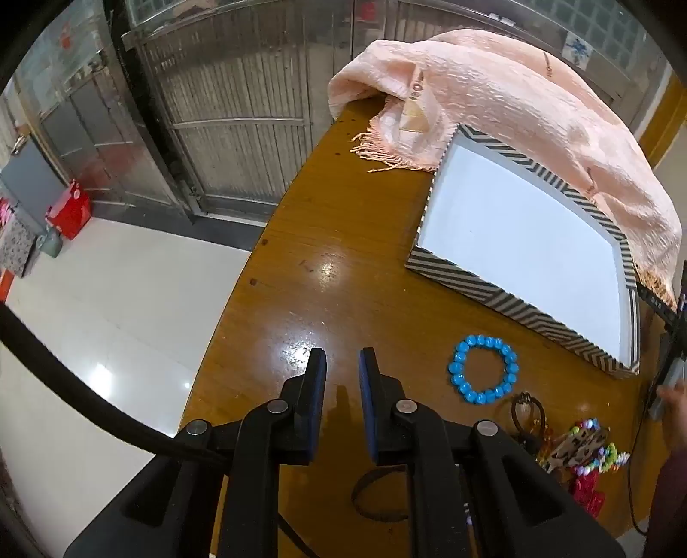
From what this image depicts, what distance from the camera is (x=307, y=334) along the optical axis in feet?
0.668

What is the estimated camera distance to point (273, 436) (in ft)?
0.222

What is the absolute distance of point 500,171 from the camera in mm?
284

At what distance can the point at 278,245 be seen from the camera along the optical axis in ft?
0.778

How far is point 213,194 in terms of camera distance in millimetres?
1151

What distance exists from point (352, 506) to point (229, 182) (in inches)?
48.53

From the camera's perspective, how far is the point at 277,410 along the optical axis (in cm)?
7.6

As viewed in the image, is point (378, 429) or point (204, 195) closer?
point (378, 429)

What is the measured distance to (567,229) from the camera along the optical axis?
0.838 feet

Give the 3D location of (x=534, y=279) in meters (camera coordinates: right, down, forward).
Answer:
(0.199, -0.009, 0.224)

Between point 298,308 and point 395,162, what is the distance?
208 millimetres

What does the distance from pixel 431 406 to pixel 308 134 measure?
32.62 inches

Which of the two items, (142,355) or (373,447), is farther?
(142,355)

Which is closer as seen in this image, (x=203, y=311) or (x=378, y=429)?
(x=378, y=429)

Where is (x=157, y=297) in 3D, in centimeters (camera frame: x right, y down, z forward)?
(-93.2, 4.6, 107.6)

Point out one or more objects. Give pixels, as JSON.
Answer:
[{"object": "pale floor", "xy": [99, 373]}]

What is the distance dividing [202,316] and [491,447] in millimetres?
1200

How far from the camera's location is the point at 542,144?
0.263m
